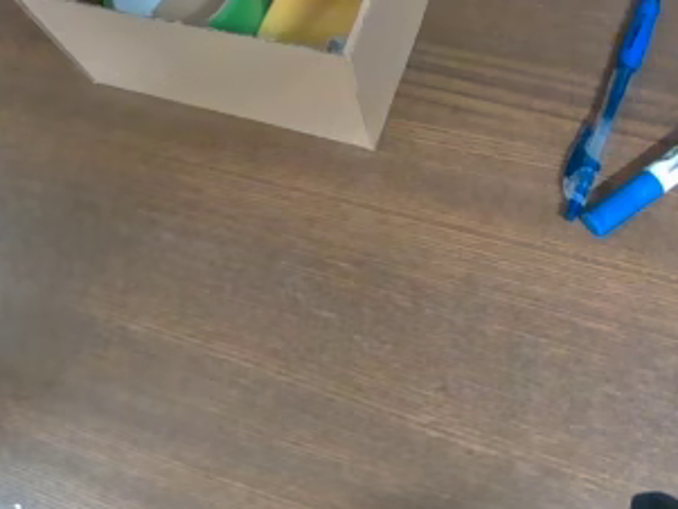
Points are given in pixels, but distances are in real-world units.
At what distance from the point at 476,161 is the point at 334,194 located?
0.080 meters

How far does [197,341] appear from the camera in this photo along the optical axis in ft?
1.326

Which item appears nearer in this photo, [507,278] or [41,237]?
[507,278]

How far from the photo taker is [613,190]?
380 mm

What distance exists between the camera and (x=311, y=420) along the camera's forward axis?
1.256 ft

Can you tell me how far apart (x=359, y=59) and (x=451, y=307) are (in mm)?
136

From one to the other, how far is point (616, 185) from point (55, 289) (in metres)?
0.320

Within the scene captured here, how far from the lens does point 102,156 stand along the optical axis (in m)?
0.446

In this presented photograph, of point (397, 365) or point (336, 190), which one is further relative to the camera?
point (336, 190)

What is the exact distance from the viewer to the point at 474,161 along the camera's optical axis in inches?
16.01

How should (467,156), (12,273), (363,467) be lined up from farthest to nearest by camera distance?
(12,273)
(467,156)
(363,467)

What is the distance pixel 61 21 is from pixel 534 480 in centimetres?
33.6

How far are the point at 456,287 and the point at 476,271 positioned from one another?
0.53 inches

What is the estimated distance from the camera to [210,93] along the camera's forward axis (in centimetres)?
41.6

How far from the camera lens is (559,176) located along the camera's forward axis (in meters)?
0.397

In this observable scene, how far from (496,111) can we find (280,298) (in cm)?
15.8

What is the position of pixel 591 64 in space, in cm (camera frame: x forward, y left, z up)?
(41.1, -13.7, 10.4)

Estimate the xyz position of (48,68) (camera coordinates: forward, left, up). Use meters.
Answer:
(0.471, 0.194, 0.124)

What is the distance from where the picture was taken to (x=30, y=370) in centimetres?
41.6

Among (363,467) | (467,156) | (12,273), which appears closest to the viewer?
(363,467)

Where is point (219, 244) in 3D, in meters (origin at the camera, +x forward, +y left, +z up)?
(0.418, 0.069, 0.006)

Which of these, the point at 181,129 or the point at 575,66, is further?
the point at 181,129

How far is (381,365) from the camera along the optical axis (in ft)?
1.264
